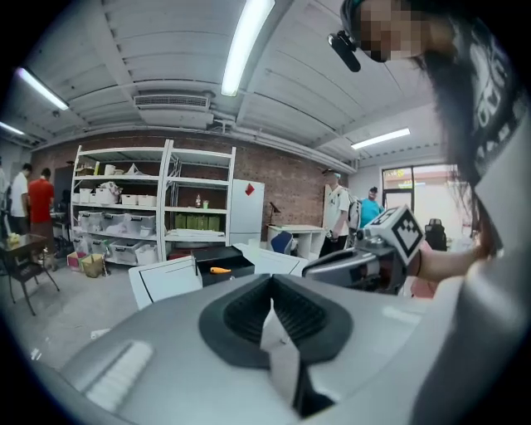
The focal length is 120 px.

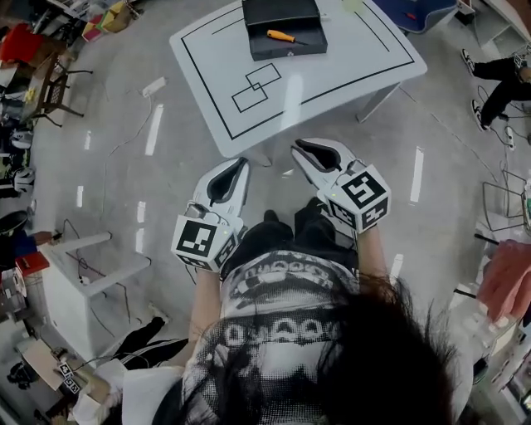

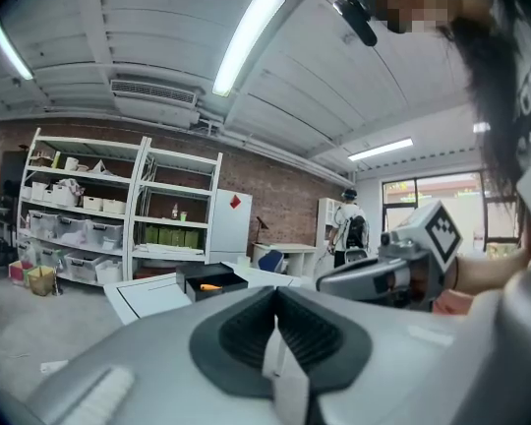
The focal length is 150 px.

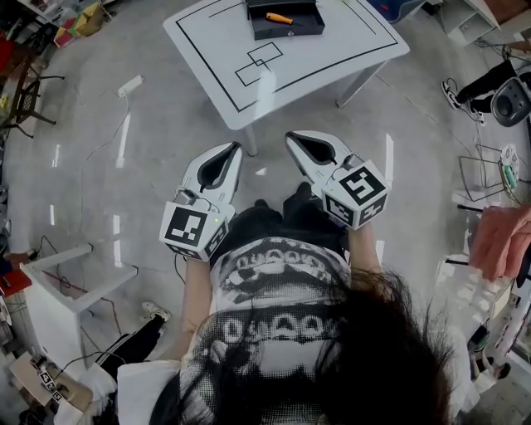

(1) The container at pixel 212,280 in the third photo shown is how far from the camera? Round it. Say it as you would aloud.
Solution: two feet
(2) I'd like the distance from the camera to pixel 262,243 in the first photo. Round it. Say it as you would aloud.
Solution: nine feet
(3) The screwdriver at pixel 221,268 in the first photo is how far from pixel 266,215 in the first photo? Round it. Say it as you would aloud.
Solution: seven feet
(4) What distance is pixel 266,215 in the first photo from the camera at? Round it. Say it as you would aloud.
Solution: nine feet
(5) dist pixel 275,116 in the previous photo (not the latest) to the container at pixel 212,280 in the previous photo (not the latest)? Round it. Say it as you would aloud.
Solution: eight feet
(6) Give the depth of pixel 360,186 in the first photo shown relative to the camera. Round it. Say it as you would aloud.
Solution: twelve feet
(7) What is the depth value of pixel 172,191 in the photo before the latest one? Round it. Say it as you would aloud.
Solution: six feet
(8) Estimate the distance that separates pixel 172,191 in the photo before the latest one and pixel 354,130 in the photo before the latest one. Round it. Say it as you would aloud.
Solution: ten feet
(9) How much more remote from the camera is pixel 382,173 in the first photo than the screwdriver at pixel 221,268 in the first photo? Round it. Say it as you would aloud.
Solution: eight feet
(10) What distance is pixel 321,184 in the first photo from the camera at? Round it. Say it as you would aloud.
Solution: eleven feet
